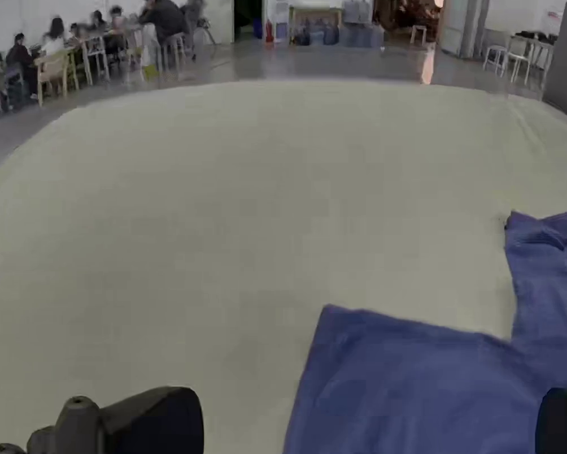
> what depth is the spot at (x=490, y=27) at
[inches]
Around 191.0 in.
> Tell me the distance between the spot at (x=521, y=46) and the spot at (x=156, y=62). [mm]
Around 6718 mm.
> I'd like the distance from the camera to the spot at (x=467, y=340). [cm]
Around 25.6 cm.
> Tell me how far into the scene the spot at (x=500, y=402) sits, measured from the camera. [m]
Around 0.198 m.
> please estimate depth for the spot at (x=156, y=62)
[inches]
Around 159.1 in.
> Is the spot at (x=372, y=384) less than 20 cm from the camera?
Nope.
